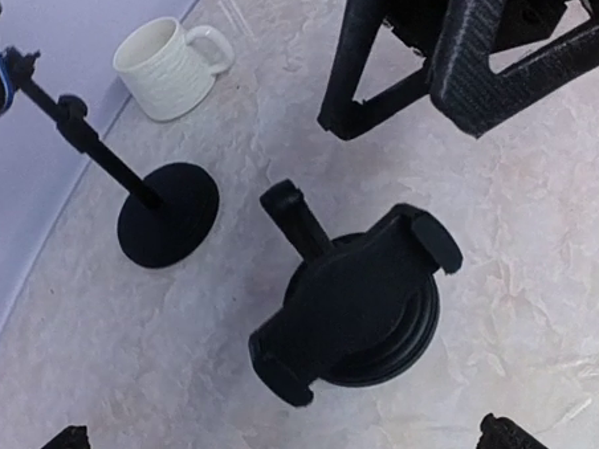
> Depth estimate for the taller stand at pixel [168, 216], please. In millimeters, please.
The taller stand at pixel [168, 216] appears at a camera distance of 423 mm.
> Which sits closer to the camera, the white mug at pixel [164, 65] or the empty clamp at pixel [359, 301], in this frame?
In the depth comparison of the white mug at pixel [164, 65] and the empty clamp at pixel [359, 301], the closer one is the empty clamp.
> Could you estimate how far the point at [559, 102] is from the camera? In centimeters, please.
From the viewpoint of this photo, the point at [559, 102] is 34.9 cm away.
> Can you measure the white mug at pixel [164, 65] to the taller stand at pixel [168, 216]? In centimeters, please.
Taking depth into account, the white mug at pixel [164, 65] and the taller stand at pixel [168, 216] are 16.9 cm apart.
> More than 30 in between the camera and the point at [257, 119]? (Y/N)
N
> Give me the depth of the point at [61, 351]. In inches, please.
The estimated depth of the point at [61, 351] from the camera is 16.3 in.
